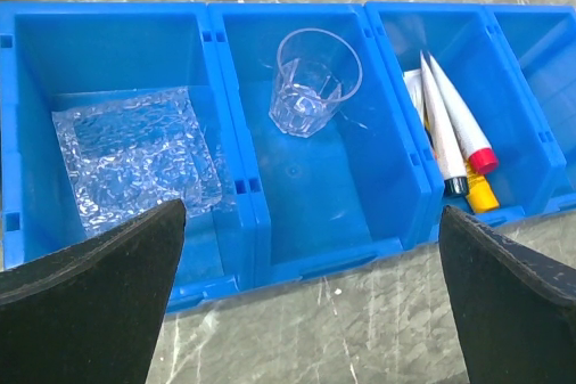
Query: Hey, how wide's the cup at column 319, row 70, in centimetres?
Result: 8.3 centimetres
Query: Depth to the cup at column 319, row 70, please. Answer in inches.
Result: 19.0 inches
